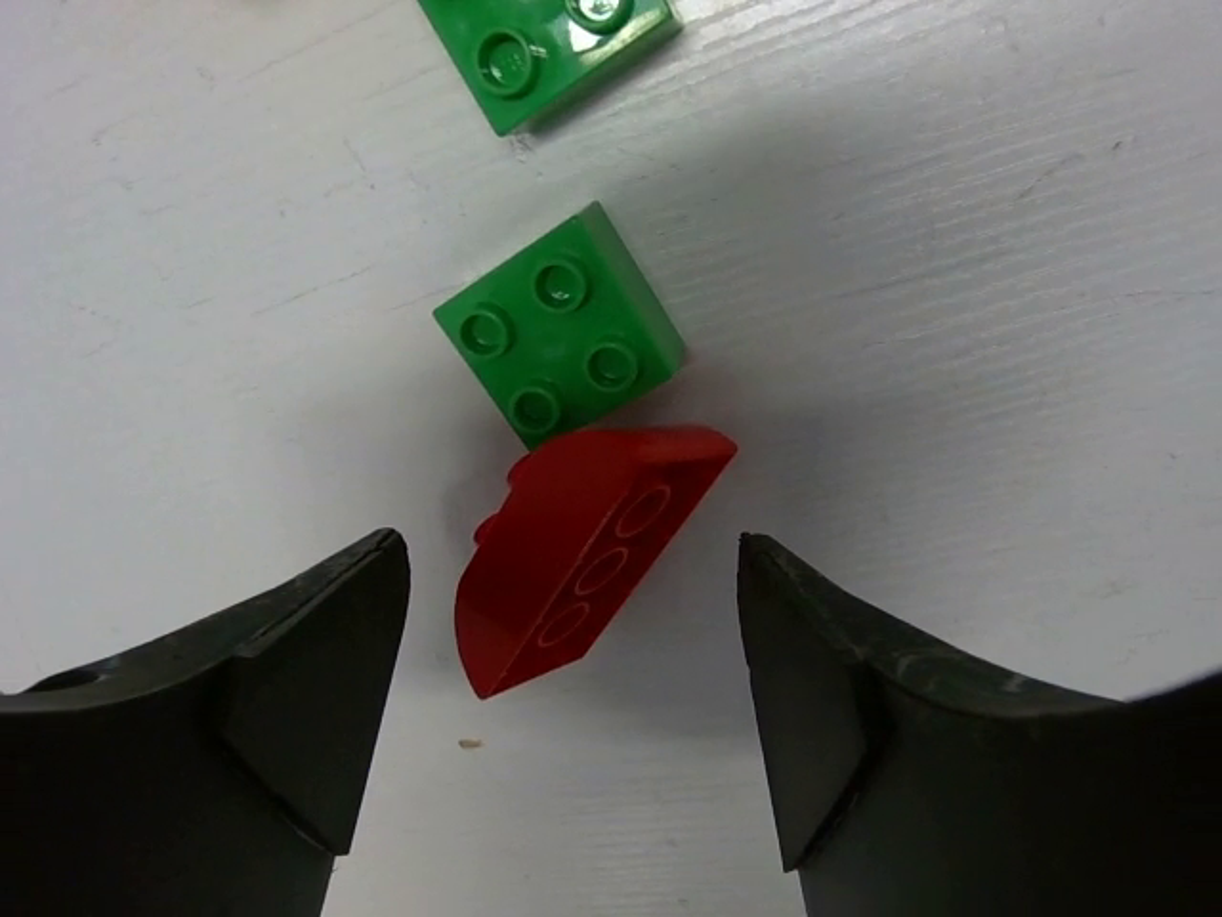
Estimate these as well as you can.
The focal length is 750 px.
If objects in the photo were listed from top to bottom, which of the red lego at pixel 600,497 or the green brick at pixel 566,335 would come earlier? The green brick.
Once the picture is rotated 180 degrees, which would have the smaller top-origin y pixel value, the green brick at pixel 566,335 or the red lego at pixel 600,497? The red lego.
